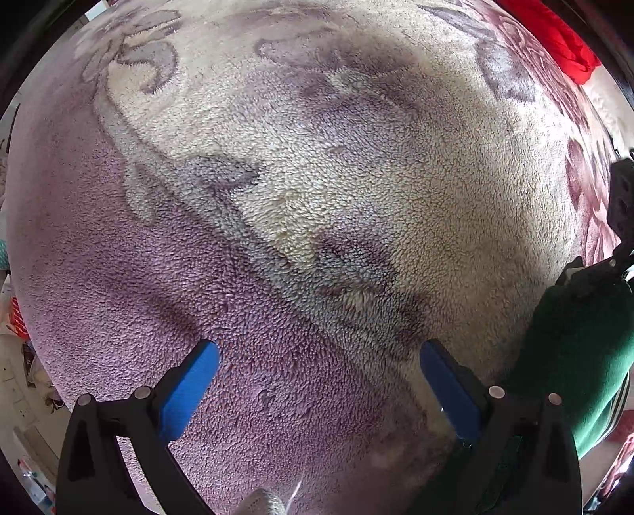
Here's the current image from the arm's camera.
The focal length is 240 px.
Between the spot at pixel column 499, row 114 and the spot at pixel column 333, row 358, the object deeper in the scene is the spot at pixel column 499, row 114.
The distance from the camera to the spot at pixel column 329, row 298 is 0.122 m.
The spot at pixel column 385, row 111 and the spot at pixel column 365, row 97 sit about 0.016 m from each other.
Taking depth into account, the spot at pixel column 329, row 298 and the spot at pixel column 499, row 114 are 0.229 m apart.
The estimated distance from the spot at pixel column 140, row 122 to the spot at pixel column 333, row 358 is 0.195 m.
The camera depth at the spot at pixel column 382, row 377 is 0.126 m.
The distance between the camera and the spot at pixel column 365, row 97 comes out to 0.126 m.
The camera is separated from the spot at pixel column 385, row 111 by 0.128 m.
